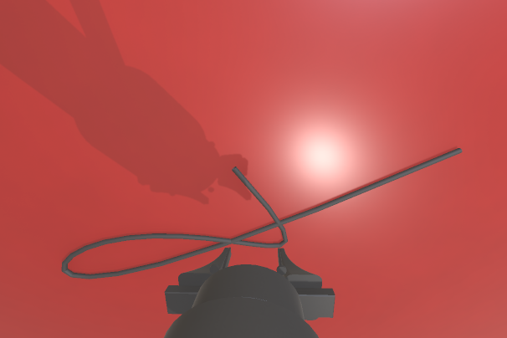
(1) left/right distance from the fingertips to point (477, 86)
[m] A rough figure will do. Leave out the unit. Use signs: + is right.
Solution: 0.17
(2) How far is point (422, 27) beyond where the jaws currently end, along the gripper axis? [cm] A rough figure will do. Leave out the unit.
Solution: 3
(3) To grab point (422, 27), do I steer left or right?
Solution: right
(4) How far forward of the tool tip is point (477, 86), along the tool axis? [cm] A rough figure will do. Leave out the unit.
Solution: 4
